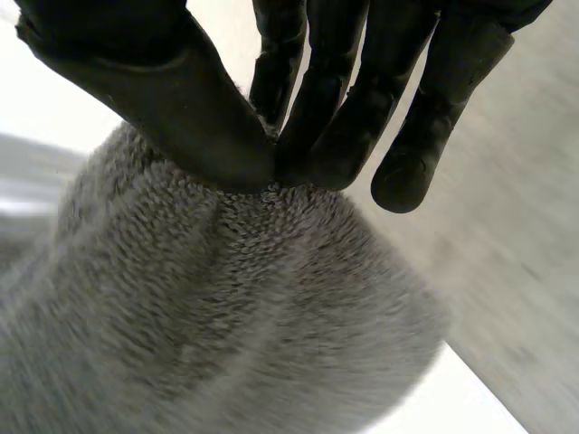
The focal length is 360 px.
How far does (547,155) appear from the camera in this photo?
20.10 inches

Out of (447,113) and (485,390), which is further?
(485,390)

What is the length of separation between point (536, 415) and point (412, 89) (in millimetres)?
544

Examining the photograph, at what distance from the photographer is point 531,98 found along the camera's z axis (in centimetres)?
53.0

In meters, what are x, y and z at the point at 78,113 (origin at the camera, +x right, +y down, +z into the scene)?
(-0.306, -0.148, 0.521)

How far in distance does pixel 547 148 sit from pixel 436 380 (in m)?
0.365

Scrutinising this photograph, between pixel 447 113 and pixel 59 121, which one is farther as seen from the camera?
pixel 59 121

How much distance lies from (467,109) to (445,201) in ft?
0.509

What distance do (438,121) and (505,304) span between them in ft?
1.710

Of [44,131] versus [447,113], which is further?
[44,131]

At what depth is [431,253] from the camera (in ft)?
1.972

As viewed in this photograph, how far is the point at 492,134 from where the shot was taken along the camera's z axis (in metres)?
0.559

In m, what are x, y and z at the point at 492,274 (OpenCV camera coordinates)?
(0.315, 0.092, 0.540)

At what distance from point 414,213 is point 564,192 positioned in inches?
8.38

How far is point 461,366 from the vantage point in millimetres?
531

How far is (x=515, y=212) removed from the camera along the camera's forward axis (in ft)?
1.738

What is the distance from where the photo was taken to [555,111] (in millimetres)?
510

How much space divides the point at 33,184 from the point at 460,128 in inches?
24.24

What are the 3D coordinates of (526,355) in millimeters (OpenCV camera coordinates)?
(342, 202, 503)

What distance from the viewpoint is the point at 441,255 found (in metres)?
0.590

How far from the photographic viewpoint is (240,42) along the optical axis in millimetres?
798
